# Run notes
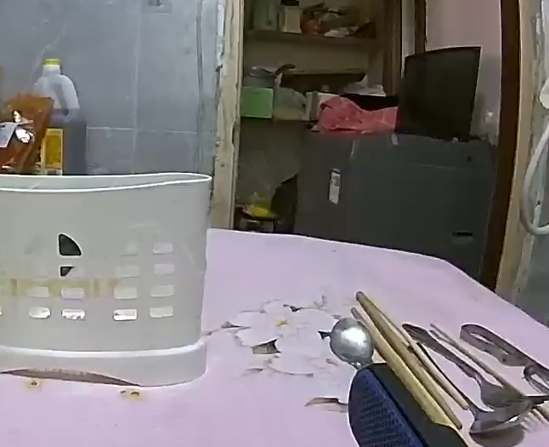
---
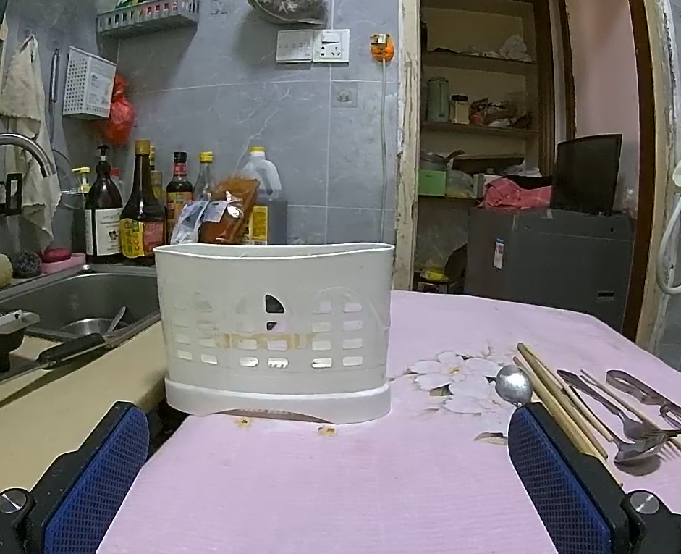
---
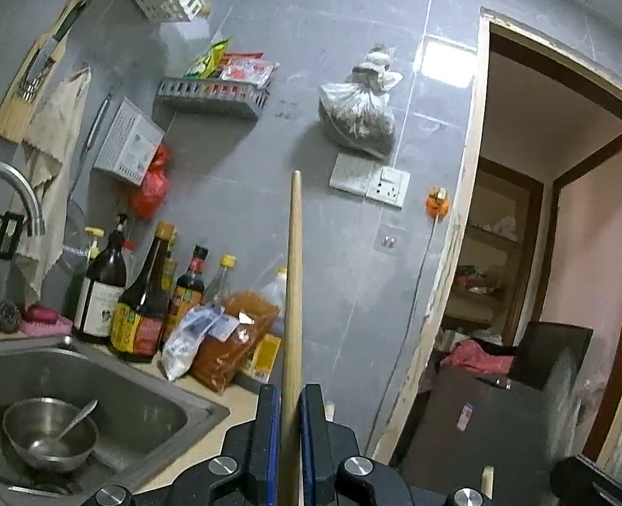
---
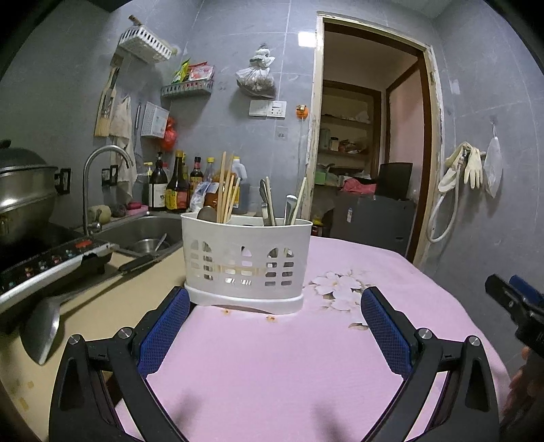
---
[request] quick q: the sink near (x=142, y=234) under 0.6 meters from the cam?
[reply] No.
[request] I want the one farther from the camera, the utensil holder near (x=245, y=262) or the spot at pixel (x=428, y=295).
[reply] The spot at pixel (x=428, y=295).
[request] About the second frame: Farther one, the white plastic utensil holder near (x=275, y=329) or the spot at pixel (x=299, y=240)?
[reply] The spot at pixel (x=299, y=240).
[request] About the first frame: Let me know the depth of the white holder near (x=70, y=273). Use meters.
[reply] 0.29 meters.
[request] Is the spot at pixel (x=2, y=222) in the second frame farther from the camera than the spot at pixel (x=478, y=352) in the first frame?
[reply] Yes.
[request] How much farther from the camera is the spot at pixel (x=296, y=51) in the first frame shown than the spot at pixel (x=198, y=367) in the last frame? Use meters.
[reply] 2.10 meters.
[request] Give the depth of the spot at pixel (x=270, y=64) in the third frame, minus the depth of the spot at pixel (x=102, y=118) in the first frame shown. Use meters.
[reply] -0.14 meters.
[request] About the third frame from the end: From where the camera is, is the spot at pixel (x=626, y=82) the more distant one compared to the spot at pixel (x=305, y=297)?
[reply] Yes.
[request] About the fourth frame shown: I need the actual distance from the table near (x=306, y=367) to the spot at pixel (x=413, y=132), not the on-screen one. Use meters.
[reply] 1.80 meters.
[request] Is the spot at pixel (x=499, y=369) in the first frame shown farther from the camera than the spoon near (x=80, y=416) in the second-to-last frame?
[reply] No.
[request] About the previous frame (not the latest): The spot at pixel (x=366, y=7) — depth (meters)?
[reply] 0.89 meters.
